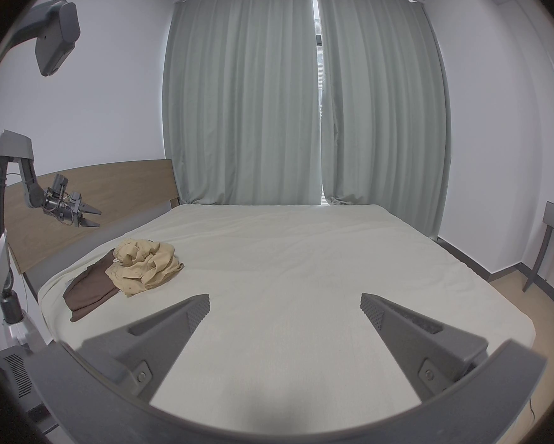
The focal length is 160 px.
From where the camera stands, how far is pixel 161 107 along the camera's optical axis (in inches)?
48.00

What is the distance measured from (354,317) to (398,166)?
1.458 metres

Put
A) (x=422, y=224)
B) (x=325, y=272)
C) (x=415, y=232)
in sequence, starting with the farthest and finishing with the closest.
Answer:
(x=422, y=224), (x=415, y=232), (x=325, y=272)

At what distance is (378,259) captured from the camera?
0.583 meters

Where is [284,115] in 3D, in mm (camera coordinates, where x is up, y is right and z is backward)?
(886, 53, -1209)

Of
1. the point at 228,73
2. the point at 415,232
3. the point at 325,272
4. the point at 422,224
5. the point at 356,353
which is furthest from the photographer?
the point at 422,224

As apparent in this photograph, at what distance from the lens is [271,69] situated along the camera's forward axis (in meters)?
1.054

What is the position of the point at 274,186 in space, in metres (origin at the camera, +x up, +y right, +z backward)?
(0.318, -0.022, -1.449)

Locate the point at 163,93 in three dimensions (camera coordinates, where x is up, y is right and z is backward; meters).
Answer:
(1.245, -1.144, -1.149)

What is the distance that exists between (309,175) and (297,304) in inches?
45.04

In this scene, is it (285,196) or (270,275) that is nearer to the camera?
(270,275)

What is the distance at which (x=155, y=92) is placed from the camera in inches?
42.68

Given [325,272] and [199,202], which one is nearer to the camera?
[325,272]

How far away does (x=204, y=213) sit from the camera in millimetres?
1268

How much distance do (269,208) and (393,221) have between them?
0.951m

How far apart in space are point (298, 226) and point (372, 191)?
915mm

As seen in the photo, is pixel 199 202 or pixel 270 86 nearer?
pixel 270 86

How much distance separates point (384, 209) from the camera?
1.248m

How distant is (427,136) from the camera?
1024mm

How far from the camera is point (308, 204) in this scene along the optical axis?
4.782ft

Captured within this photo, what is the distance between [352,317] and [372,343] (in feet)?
0.278

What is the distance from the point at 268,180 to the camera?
1.427 meters

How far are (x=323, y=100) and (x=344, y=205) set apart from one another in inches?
36.22
